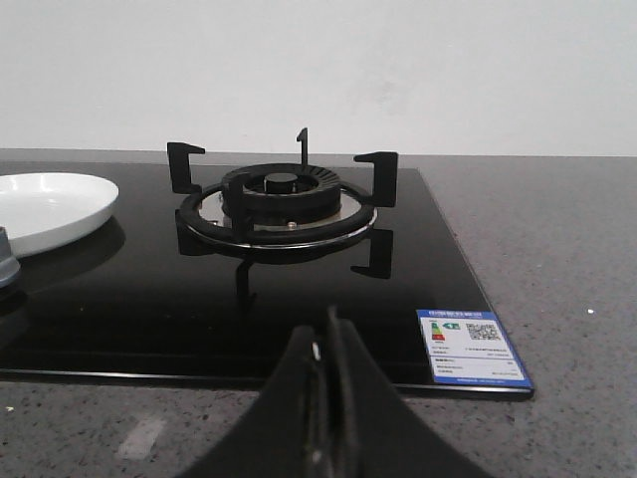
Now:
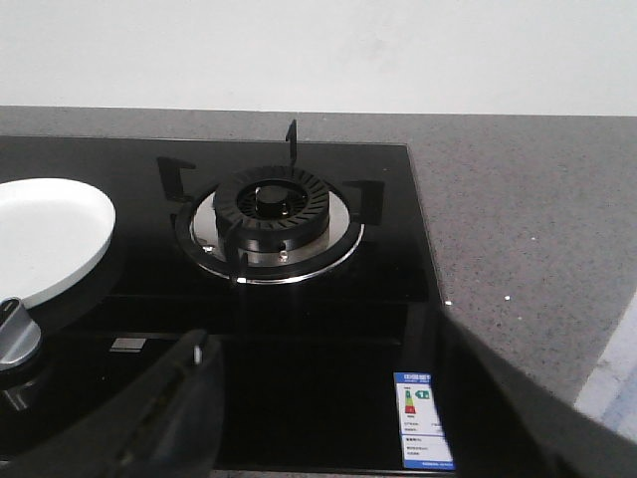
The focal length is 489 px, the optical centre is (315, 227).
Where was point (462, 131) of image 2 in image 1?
[473, 164]
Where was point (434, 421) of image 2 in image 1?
[468, 346]
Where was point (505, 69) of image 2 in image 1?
[509, 111]
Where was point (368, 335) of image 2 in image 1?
[386, 284]
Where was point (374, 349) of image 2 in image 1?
[393, 294]
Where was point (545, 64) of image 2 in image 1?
[549, 106]
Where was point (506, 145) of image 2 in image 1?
[518, 173]
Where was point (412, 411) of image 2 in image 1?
[441, 338]
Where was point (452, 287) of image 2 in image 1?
[476, 258]
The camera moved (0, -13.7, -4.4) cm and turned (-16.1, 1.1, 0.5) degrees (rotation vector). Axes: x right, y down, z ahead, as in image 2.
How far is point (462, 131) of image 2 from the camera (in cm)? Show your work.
In image 1: (473, 164)
Lens distortion: small
With the camera's turn undone = (473, 164) rotated by (16.1, -1.1, -0.5) degrees = (474, 14)
Disparity in y = 14 - 131 = -117 px
Pixels from centre = 14 - 227 = -213 px
Depth = (focal length * move down - pixels from centre * move ahead) / disparity = (489 * (-13.7) - (-213) * (-4.4)) / (-117) = (-6699.3 - 937.2) / (-117) = -7636.5 / (-117) = 65.3 cm
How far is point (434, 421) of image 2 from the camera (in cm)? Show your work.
In image 1: (468, 346)
Lens distortion: small
With the camera's turn undone = (468, 346) rotated by (16.1, -1.1, -0.5) degrees = (454, 205)
Disparity in y = 205 - 421 = -216 px
Pixels from centre = 205 - 227 = -22 px
Depth = (focal length * move down - pixels from centre * move ahead) / disparity = (489 * (-13.7) - (-22) * (-4.4)) / (-216) = (-6699.3 - 96.8) / (-216) = -6796.1 / (-216) = 31.5 cm
